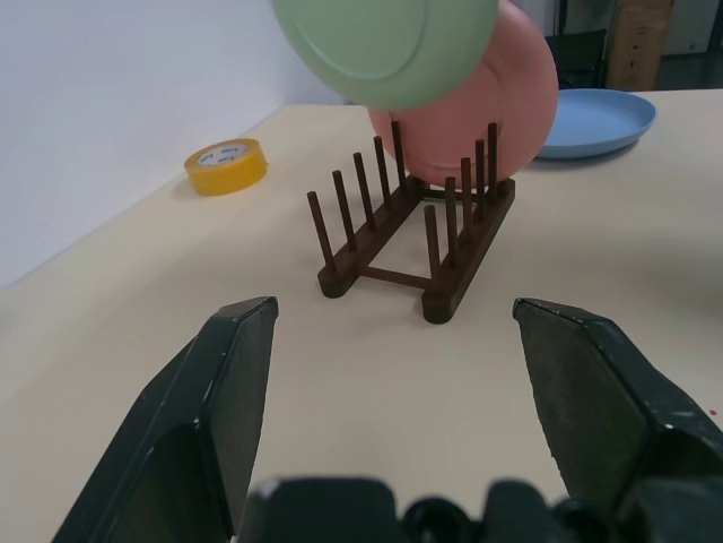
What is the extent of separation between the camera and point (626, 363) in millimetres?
68

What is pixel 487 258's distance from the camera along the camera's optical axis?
0.378 m

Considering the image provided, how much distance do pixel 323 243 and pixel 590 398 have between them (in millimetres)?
292

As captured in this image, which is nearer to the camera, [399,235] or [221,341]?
[221,341]

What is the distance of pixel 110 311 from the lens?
42.0 centimetres

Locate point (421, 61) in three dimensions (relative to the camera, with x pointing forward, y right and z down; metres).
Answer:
(0.291, 0.040, -0.141)

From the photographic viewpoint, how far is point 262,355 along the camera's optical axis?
91 millimetres

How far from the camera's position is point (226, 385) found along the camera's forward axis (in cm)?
6.7

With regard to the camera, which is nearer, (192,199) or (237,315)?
(237,315)

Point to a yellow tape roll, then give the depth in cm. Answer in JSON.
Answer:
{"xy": [226, 165], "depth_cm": 56.4}

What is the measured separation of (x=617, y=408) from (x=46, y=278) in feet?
1.928

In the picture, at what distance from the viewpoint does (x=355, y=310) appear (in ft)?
1.172

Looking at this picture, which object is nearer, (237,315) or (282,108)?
(237,315)

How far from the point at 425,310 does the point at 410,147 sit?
0.594ft

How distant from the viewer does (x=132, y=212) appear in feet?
1.948

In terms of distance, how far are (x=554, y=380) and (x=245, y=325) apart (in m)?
0.059

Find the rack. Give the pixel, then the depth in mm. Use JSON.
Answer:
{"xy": [414, 238], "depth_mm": 425}

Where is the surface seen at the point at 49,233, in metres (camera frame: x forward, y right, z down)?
(0.527, -0.375, -0.050)

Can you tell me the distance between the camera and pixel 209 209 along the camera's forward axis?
55.7cm
